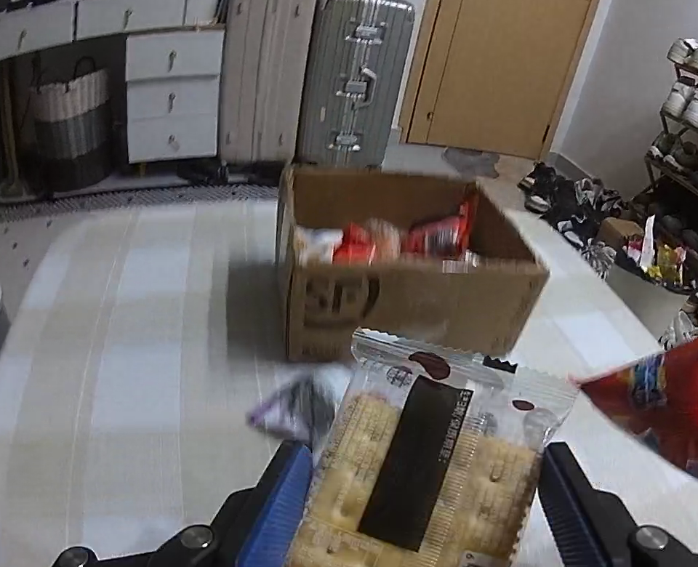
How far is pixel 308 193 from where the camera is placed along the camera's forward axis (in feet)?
1.558

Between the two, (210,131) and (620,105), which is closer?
(210,131)

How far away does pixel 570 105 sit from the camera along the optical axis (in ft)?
9.532

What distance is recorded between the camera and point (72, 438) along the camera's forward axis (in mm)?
296

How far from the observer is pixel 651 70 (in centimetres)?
212.8

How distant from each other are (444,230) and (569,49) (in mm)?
3057

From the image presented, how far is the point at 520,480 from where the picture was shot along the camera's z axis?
0.096 meters

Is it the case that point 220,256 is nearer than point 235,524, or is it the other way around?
point 235,524

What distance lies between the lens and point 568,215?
7.039 feet

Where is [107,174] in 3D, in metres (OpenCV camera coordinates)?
(-1.206, -0.560, 1.951)

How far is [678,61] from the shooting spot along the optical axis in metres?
1.617

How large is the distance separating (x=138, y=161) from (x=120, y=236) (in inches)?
61.95

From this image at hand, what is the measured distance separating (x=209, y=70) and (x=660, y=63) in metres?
2.530

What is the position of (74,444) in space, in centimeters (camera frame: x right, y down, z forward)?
(-22.5, 11.6, 29.2)

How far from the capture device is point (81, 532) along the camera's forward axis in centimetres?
23.5

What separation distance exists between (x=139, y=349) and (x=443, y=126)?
9.070 ft

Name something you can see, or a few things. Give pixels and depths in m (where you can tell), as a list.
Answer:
- red snack bag (692, 423)
- table (147, 328): 0.409 m
- cardboard box (408, 270): 0.348 m
- purple-and-white wrapper (299, 405): 0.337 m
- clear-wrapped cracker packet (419, 503)

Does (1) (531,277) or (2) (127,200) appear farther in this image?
(2) (127,200)
